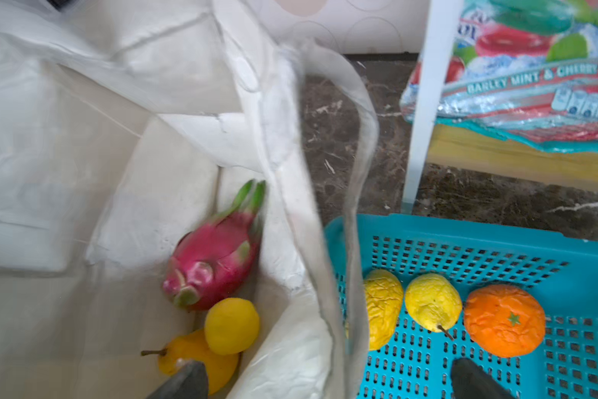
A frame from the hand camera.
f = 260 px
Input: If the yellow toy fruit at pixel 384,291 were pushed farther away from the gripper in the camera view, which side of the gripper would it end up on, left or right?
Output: Right.
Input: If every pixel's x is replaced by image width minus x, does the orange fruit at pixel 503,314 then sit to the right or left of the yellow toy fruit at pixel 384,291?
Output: Left.
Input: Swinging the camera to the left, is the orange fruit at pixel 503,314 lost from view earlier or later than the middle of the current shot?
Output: Earlier.
